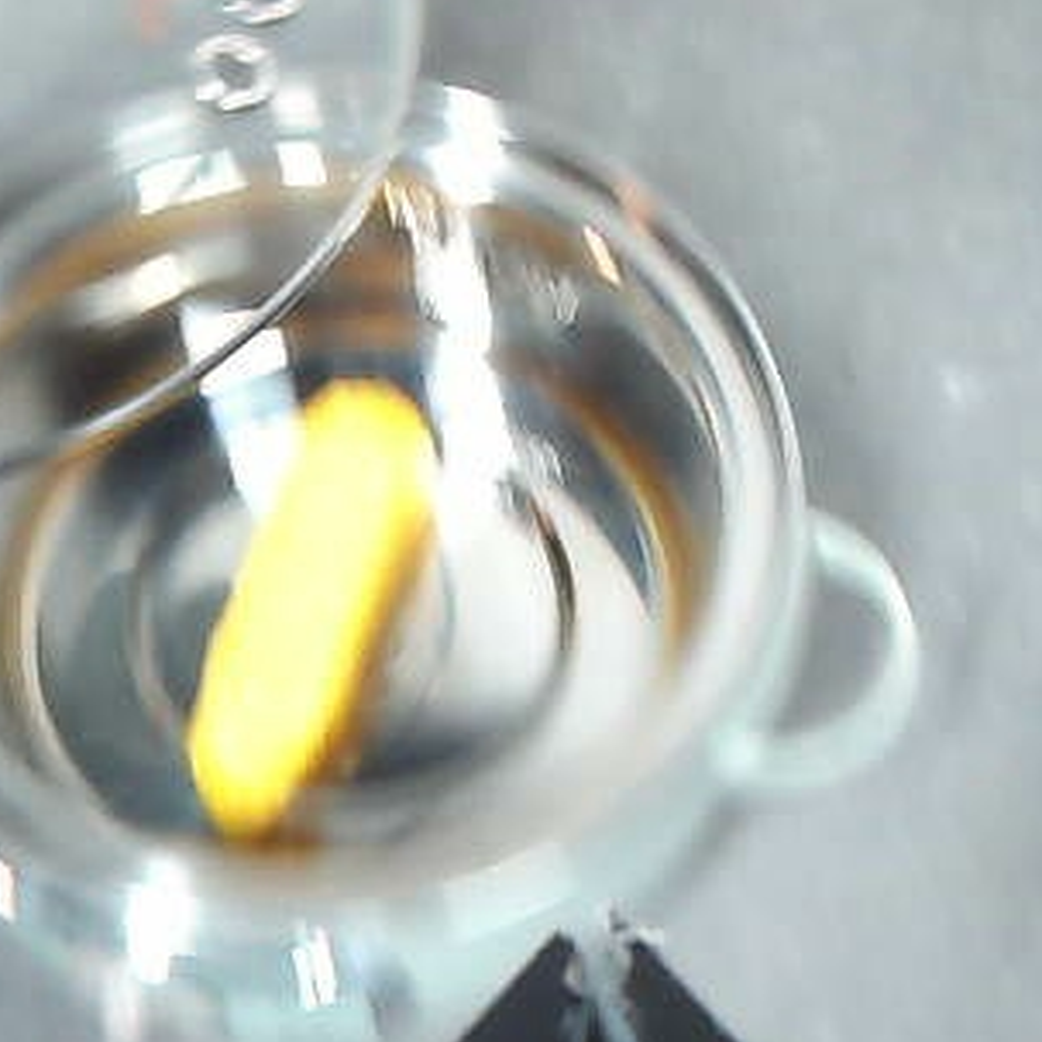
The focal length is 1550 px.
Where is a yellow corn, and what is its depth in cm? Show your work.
Pixel: (331, 558)
Edge pixels: (223, 829), (397, 391)
Size in the image = sqrt((397 - 223)**2 + (829 - 391)**2) = 471 px
Physical size ~ 13.2 cm
Distance from the camera = focal length * physical size / size in the image = 1550 * 13.2 / 471 = 43.4 cm
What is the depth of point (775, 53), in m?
0.612
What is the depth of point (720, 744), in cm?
38.1
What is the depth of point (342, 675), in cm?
40.6
